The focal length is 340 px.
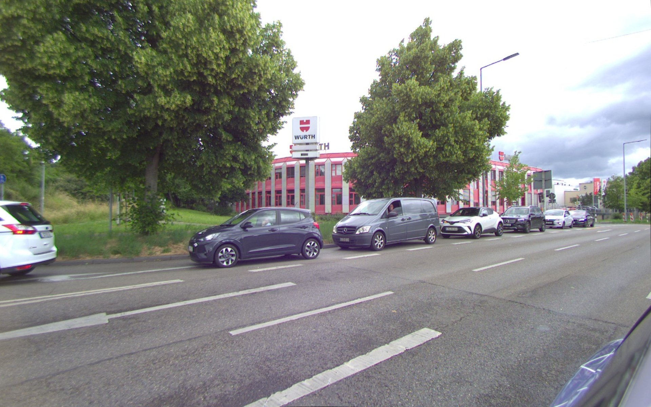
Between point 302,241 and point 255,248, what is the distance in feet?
4.52

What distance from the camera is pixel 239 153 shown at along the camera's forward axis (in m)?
11.4

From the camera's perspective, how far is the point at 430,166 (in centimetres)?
1753

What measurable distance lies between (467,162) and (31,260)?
1816cm

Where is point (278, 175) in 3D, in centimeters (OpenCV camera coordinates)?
(-562, -307, 4427)

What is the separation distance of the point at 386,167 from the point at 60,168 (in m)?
14.8

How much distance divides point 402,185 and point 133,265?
1463 cm

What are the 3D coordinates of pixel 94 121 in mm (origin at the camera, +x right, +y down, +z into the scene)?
(-6553, -2163, 9711)

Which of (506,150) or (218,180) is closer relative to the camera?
(218,180)

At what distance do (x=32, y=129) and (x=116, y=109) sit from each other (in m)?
2.49

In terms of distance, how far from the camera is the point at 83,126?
9.18 m

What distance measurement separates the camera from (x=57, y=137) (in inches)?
410

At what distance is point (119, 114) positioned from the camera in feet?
33.9

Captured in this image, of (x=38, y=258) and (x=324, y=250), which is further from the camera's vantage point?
(x=324, y=250)

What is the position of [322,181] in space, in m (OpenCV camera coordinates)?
(0.13, -2.14, 40.75)

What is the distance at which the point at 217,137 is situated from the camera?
11.5 metres

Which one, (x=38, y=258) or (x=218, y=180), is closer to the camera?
(x=38, y=258)

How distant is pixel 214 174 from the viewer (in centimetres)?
1239

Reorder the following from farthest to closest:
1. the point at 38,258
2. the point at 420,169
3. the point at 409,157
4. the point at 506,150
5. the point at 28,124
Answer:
the point at 506,150, the point at 420,169, the point at 409,157, the point at 28,124, the point at 38,258

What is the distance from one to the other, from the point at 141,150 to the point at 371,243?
8454 mm

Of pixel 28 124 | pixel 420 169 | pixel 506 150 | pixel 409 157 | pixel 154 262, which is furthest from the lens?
pixel 506 150

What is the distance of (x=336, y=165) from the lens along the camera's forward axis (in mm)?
40244

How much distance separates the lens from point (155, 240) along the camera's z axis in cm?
1130
